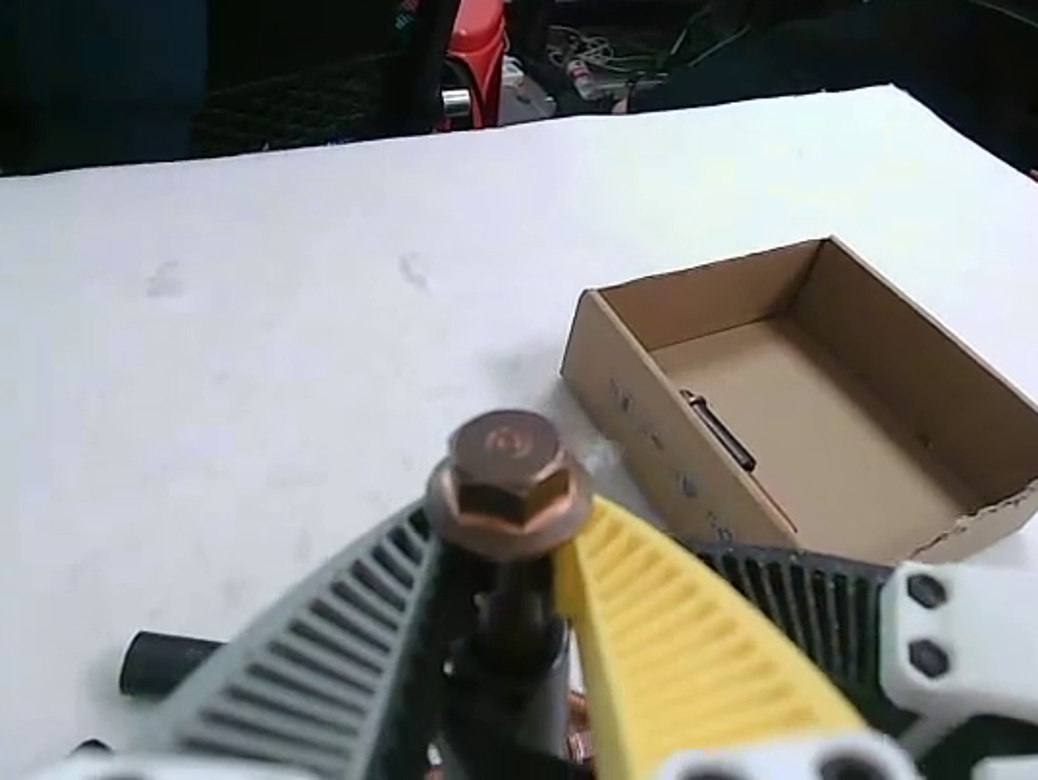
What's the minimum gripper opening that fits around the copper bolt at (508, 499)? Use a full sentence.
The true width of the copper bolt at (508, 499) is 19 mm.
Out of the cardboard box at (888, 450) and the copper bolt at (508, 499), which is closer in? Use a full sentence.
Looking at the cardboard box at (888, 450) and the copper bolt at (508, 499), what sits nearer the lens is the copper bolt.
